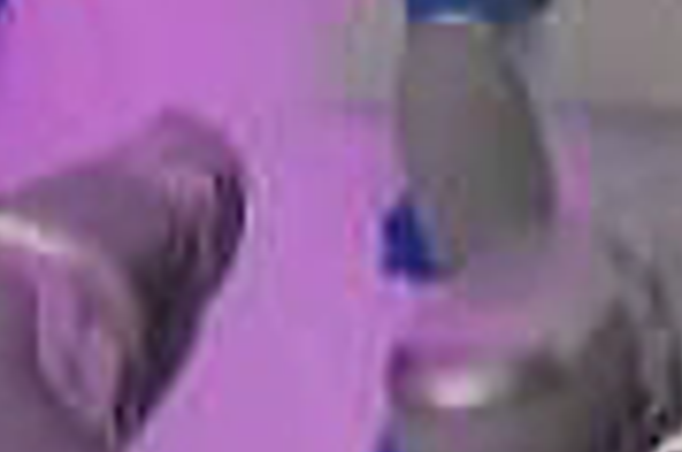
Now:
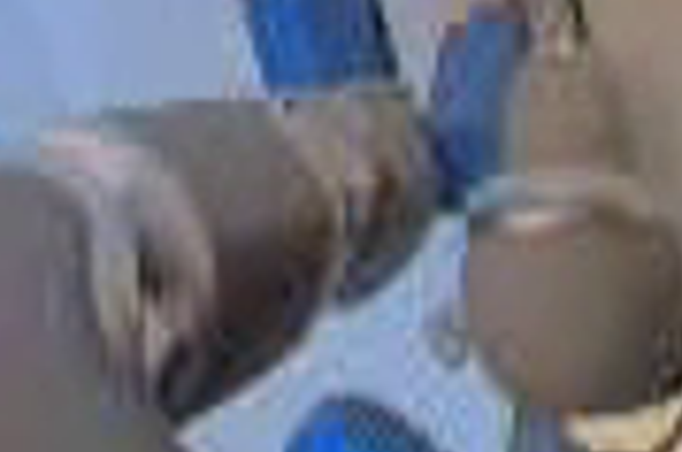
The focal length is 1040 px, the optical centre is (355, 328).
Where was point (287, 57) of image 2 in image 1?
out of view
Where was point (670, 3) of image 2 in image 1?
out of view
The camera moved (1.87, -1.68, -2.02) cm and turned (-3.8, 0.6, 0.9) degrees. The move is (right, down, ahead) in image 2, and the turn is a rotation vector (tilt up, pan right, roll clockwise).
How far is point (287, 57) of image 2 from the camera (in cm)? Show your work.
Same point in image 1: out of view, so can't triangulate
Estimated depth ≈ 15.3 cm
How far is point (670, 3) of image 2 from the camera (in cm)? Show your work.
Same point in image 1: out of view, so can't triangulate
Estimated depth ≈ 12.8 cm
